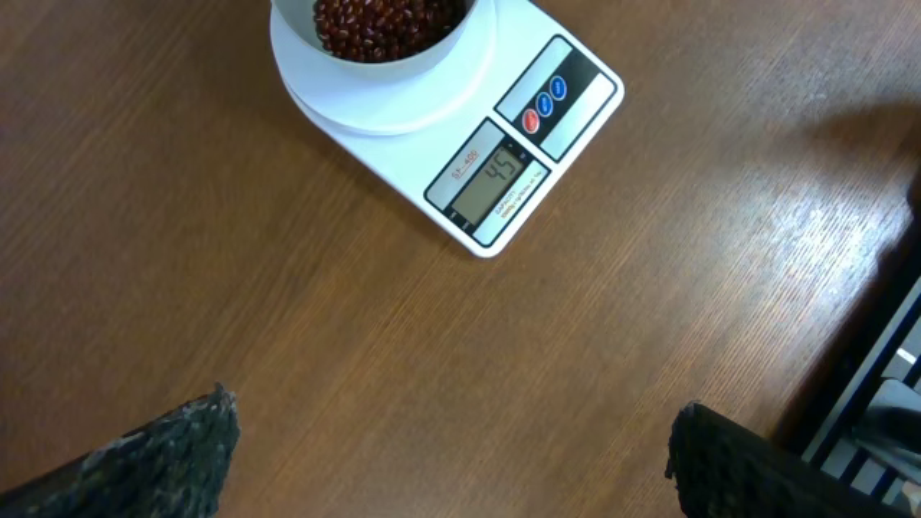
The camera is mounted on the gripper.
**Question:** How far does the scale near (471,131) sit to either side of the jaws?
**Answer:** 0.6 cm to the right

**Question:** What translation of the gripper, in its own frame, lands the fingertips on the bowl near (384,69)?
(A) 4.0 cm to the left, 5.4 cm down and 19.6 cm forward (B) 4.0 cm to the left, 5.4 cm up and 19.6 cm forward (C) 4.0 cm to the right, 5.4 cm down and 19.6 cm forward (D) 4.0 cm to the right, 5.4 cm up and 19.6 cm forward
**Answer:** (B)

**Question:** Does reaching the red button near (533,121) mean moving the hand left or right?
(A) right (B) left
**Answer:** (A)

**Question:** Give the vertical distance between the gripper's pointing direction and the scale near (471,131) in the hand-mounted camera view.
**Answer:** 1.3 cm up

**Question:** To point directly at the red button near (533,121), which way does the arm need to shift in the wrist camera view, upward or downward?
(A) up (B) down
**Answer:** (A)

**Question:** How far is the scale near (471,131) beyond where the jaws currently end, along the gripper axis?
(A) 64.3 cm (B) 23.9 cm (C) 14.5 cm (D) 39.2 cm
**Answer:** (B)

